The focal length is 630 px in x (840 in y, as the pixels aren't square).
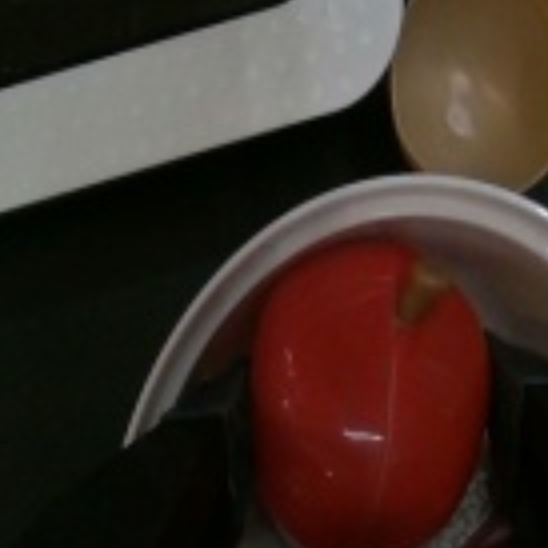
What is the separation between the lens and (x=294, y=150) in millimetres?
168

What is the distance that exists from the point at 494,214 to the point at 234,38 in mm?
70

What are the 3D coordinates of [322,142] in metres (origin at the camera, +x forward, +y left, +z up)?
(0.168, -0.013, 0.026)

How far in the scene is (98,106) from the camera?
153 millimetres

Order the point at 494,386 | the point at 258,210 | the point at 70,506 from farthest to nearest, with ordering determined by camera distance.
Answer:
the point at 258,210
the point at 494,386
the point at 70,506

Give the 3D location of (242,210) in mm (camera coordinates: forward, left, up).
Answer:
(168, 8, 12)

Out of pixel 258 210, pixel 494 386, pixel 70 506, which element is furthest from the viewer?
pixel 258 210

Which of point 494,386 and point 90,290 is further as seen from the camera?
point 90,290

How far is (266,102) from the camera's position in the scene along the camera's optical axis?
5.85 inches

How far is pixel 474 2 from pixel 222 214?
0.250 ft

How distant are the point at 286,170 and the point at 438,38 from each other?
47 mm

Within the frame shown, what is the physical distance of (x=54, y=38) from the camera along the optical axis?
0.158 m

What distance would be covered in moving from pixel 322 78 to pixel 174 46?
0.035 meters

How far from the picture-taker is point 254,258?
0.120 meters

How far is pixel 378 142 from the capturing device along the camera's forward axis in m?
0.167

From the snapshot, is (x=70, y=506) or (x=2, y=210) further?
(x=2, y=210)

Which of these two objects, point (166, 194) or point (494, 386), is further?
point (166, 194)

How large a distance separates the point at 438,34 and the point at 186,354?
0.296 feet

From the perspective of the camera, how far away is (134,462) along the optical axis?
0.101 metres

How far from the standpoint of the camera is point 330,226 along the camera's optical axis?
0.119 m

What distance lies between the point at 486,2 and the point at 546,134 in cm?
2.9

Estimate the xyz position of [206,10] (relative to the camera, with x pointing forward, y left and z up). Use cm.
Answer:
(15.5, 1.6, 4.7)

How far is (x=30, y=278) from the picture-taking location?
0.170 m
